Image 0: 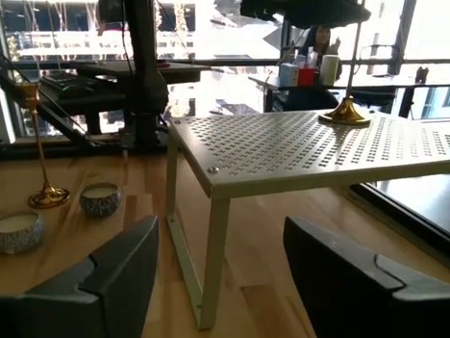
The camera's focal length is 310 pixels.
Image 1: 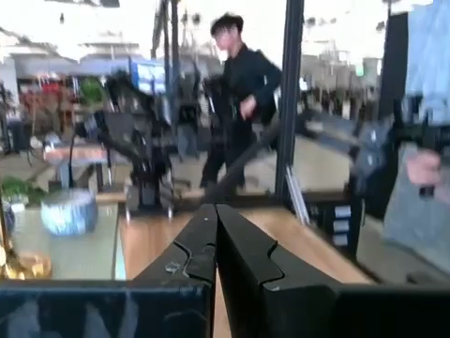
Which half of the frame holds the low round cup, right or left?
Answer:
left
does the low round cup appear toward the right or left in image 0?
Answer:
left
